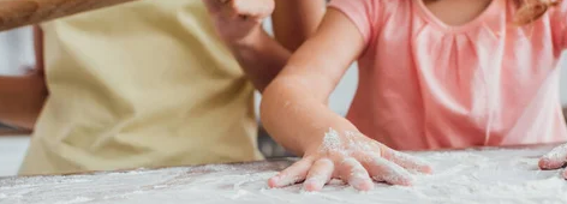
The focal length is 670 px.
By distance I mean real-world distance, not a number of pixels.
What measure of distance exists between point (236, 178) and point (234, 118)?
1.18 ft

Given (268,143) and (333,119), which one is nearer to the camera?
(333,119)

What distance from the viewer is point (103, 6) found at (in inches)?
29.5

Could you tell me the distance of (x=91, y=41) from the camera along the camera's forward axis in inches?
37.8

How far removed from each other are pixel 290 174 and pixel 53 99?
0.55m

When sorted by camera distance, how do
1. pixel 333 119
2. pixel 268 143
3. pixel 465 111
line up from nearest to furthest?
pixel 333 119, pixel 465 111, pixel 268 143

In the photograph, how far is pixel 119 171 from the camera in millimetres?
697

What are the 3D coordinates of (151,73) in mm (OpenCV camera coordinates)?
(-190, -41, 966)

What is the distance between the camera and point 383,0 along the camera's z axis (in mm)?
944

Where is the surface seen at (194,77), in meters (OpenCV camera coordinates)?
(-0.13, -0.04, 0.97)

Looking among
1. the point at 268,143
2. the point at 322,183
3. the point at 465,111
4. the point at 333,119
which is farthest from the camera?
the point at 268,143

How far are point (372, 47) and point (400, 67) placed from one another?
0.05 metres

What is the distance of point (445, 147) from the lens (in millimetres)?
943

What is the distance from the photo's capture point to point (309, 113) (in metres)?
0.73

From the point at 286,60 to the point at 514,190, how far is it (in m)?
0.51

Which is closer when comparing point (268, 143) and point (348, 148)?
point (348, 148)

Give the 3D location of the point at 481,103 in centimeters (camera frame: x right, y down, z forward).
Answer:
(27, 0, 91)

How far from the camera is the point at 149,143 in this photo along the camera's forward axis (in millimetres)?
937

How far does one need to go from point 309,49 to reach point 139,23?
0.88 ft

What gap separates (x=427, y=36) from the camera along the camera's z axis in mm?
923

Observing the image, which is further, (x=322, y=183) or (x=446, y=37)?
(x=446, y=37)

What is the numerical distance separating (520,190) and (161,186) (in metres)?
0.31

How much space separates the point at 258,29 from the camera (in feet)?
3.01
